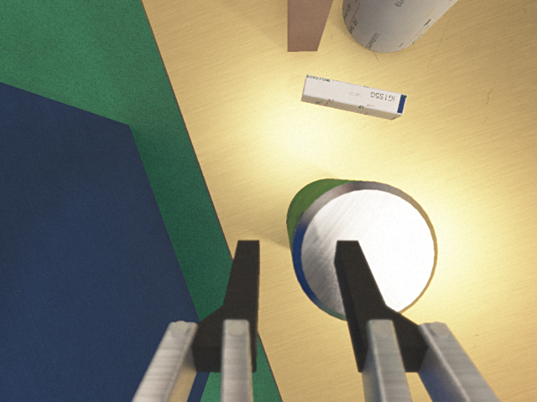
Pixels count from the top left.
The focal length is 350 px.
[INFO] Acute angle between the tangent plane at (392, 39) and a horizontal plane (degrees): 90
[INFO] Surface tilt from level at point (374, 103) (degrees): 1
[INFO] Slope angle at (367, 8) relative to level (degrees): 90
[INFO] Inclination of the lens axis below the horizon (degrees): 85
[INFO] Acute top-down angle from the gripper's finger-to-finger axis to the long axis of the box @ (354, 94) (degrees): 12
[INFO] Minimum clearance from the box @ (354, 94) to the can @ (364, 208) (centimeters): 5.3
